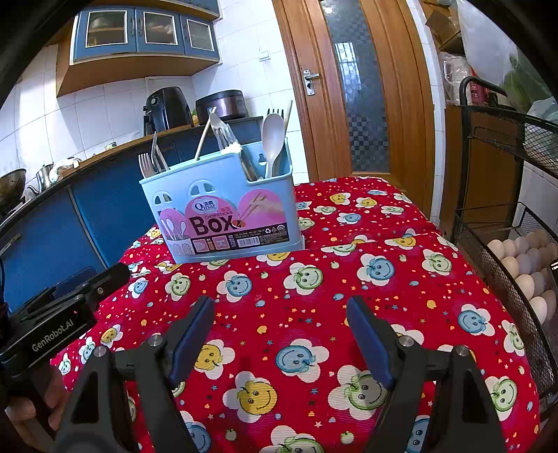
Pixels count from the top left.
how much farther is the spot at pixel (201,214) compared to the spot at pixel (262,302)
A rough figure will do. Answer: About 3 cm
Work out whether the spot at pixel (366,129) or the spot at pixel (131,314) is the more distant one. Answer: The spot at pixel (366,129)
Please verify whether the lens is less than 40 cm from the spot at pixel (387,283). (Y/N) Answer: Y
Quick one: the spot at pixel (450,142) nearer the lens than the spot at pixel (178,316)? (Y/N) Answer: N
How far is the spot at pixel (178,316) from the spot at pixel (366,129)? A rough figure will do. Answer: About 137 cm
